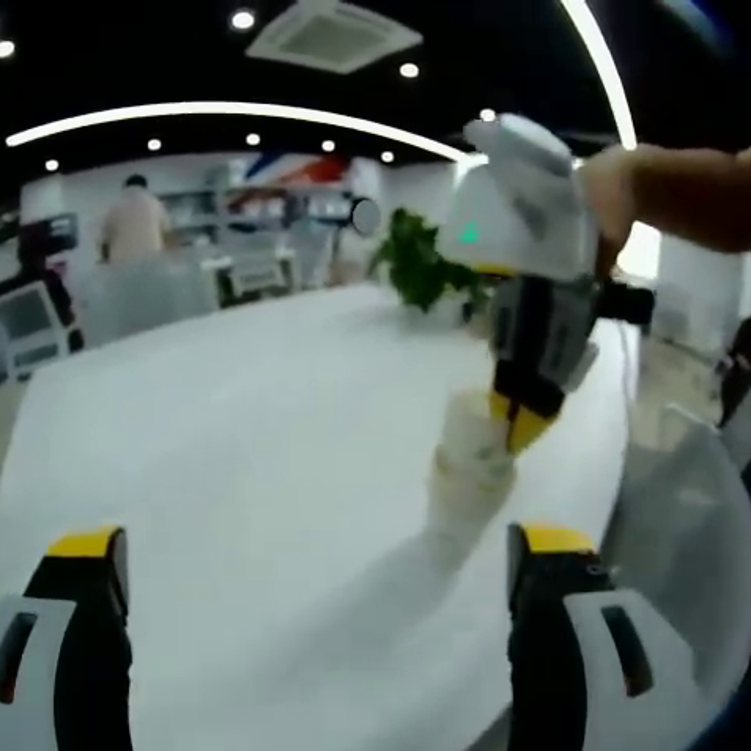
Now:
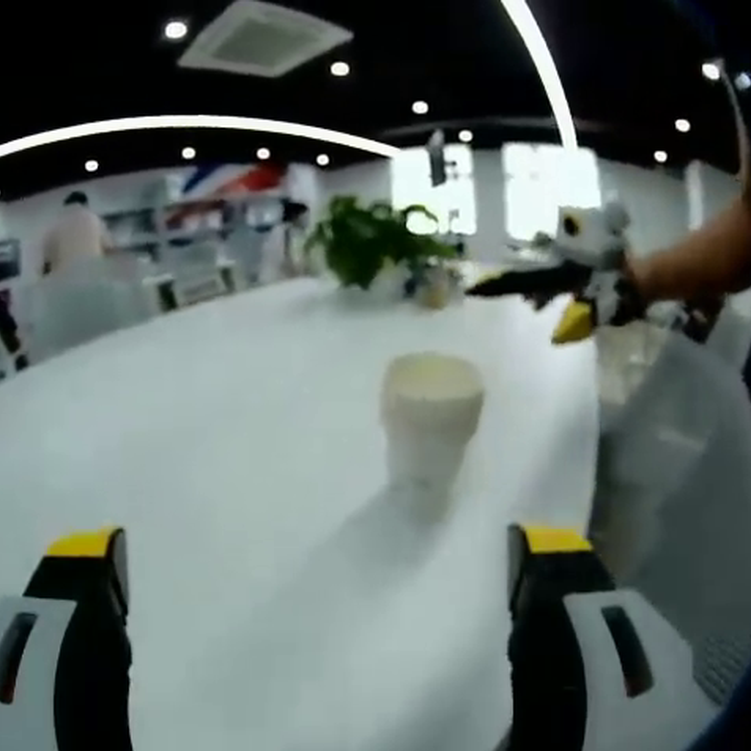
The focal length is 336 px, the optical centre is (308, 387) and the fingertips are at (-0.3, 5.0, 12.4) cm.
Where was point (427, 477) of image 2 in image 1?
[461, 530]
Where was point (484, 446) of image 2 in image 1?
[514, 491]
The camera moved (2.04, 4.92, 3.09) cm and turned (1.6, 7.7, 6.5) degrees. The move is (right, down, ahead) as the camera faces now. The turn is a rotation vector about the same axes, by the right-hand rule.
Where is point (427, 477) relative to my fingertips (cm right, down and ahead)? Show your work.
Match in image 1: (461, 530)
Lens distortion: too large to triangulate
Estimated depth: about 22.0 cm
Right of the camera: about 8.3 cm
Down from the camera: about 6.3 cm
Offset = (right, down, depth) - fingertips = (8.3, 6.3, 22.0) - (-0.3, 5.0, 12.4) = (8.6, 1.3, 9.6) cm
Between the fingers? no
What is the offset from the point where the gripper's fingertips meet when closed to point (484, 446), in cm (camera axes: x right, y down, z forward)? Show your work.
Match in image 1: (514, 491)
Lens distortion: too large to triangulate
Estimated depth: about 30.9 cm
Right of the camera: about 18.1 cm
Down from the camera: about 6.0 cm
Offset = (right, down, depth) - fingertips = (18.1, 6.0, 30.9) - (-0.3, 5.0, 12.4) = (18.4, 1.0, 18.5) cm
Between the fingers? no
